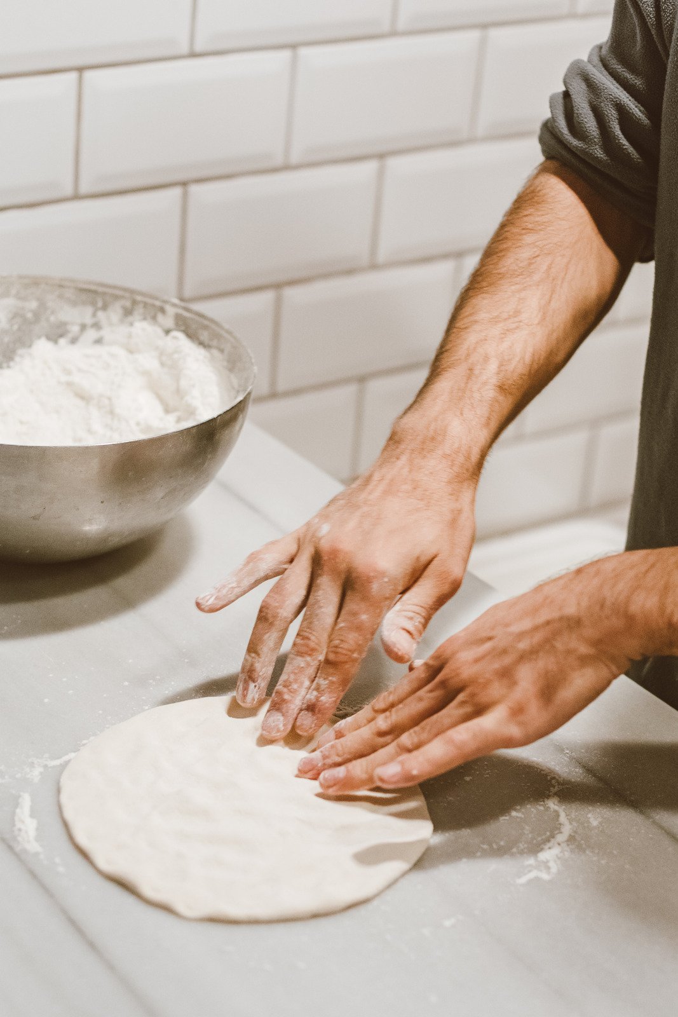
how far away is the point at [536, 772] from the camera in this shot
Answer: 1196 mm
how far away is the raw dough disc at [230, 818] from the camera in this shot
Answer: 1139 mm
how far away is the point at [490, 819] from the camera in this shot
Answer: 1154 mm
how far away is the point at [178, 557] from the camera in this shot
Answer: 1378 mm
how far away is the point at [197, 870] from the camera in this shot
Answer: 1100 mm
